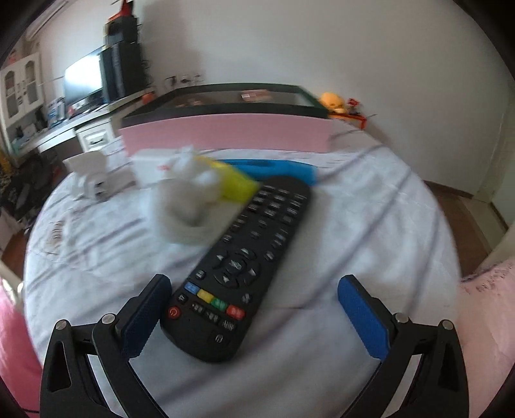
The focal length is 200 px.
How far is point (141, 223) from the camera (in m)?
0.137
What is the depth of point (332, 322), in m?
0.086
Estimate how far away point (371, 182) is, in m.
0.178
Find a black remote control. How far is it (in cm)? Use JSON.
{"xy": [206, 318], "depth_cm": 8.1}
